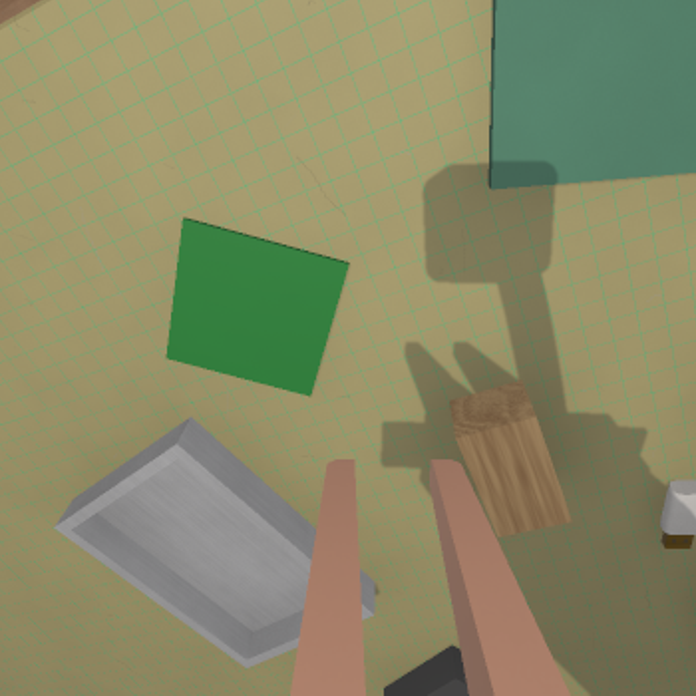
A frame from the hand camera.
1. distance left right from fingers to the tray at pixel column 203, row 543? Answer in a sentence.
The off-center distance of the tray from the gripper centerline is 8.6 cm to the left.
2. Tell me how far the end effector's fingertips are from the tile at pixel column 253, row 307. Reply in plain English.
Distance from the fingertips to the tile at pixel column 253, row 307: 13.8 cm.
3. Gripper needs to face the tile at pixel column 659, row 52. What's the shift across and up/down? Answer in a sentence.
To center the tile at pixel column 659, row 52 on the tool axis, the gripper moves 9.1 cm to the right and 7.1 cm up.
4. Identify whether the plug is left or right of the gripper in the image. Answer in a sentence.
With the gripper as reference, the plug sits to the right.
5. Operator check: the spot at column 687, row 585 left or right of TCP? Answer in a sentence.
Aligning the TCP with the spot at column 687, row 585 requires a shift to the right.
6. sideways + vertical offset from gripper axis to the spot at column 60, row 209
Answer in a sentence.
Along its own axes, the gripper should go toward the spot at column 60, row 209 by 12.4 cm to the left and 1.3 cm up.
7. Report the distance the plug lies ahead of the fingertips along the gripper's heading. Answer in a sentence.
In the pointing direction, the distance still to close between the jaws and the plug is 10.5 cm.
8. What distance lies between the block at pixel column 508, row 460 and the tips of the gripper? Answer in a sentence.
The gap between the jaw tips and the block at pixel column 508, row 460 is about 14.0 cm.
